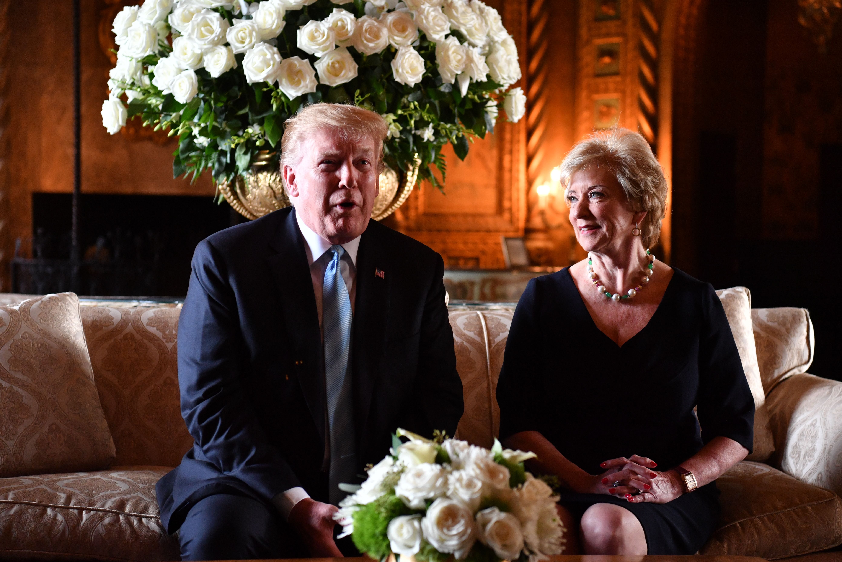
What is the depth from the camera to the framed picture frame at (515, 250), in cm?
692.6
